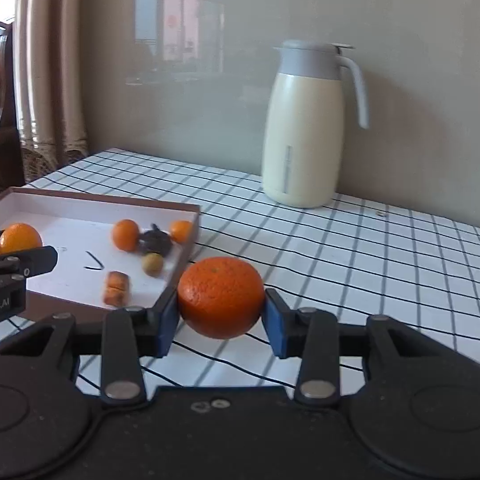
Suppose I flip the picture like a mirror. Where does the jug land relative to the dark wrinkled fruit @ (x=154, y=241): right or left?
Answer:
left
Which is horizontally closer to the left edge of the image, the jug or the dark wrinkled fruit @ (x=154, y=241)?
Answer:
the dark wrinkled fruit
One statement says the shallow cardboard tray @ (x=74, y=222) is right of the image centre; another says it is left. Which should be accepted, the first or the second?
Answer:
the second
